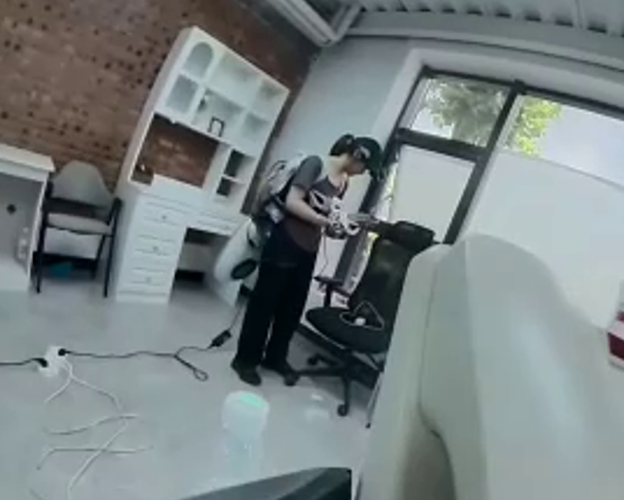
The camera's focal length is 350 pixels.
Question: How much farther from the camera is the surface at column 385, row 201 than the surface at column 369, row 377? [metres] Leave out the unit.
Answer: 0.78

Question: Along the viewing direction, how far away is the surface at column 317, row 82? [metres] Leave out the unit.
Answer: 3.55

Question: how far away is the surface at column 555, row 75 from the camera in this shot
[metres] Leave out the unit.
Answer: 2.00

